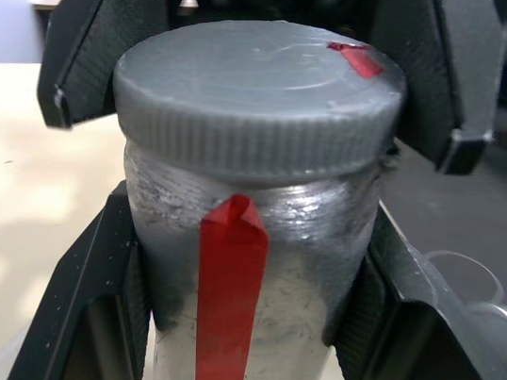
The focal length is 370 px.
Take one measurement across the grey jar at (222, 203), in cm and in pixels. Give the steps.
Physical size ~ 4.2 cm
Edges: (129, 203), (378, 203)
Size in pixels = 378 - 129 = 249 px
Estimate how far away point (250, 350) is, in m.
0.065
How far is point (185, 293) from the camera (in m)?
0.063
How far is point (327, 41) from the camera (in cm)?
6.9
